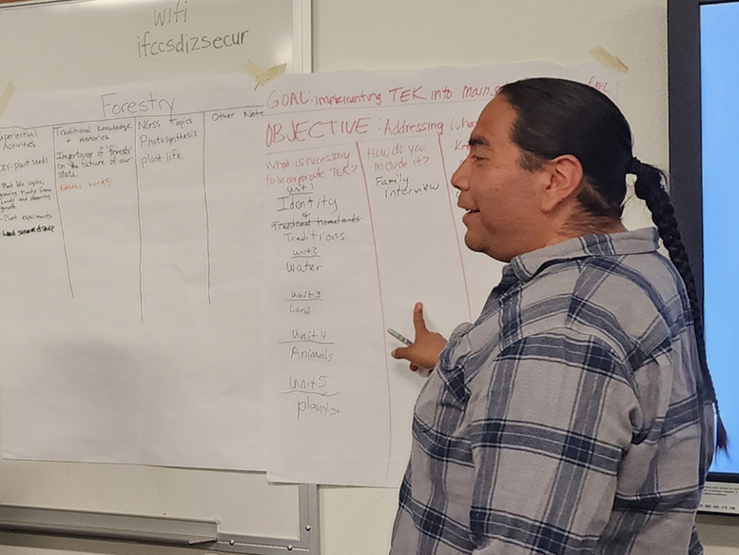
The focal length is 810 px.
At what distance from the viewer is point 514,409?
0.84 meters

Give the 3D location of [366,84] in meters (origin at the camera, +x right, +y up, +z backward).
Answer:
(-0.01, 0.38, -1.61)

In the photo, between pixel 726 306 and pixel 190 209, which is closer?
pixel 726 306

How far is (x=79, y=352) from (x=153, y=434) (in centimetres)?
25

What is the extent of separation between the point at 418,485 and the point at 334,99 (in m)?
0.87

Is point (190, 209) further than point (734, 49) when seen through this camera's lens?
Yes

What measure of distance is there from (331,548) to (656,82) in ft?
3.65

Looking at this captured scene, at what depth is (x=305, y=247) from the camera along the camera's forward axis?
163 centimetres

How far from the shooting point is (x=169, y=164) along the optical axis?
1.71m

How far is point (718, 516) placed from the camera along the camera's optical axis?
57.8 inches

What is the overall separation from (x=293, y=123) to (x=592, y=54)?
596 mm

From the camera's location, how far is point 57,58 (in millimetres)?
1799

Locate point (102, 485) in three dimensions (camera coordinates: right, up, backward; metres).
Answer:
(-0.59, -0.46, -1.78)

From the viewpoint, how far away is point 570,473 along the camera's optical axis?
820mm

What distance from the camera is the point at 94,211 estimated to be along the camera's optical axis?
5.80 ft

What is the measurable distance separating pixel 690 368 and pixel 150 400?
3.76ft

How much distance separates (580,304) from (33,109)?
1.41 meters

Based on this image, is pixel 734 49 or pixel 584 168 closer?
pixel 584 168

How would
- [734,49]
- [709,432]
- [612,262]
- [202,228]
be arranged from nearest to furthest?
[612,262] < [709,432] < [734,49] < [202,228]

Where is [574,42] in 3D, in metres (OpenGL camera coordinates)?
(0.39, 0.45, -1.54)

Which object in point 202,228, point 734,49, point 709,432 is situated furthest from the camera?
point 202,228

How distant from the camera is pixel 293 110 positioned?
1.65 metres

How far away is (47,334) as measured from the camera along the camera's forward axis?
5.90 ft
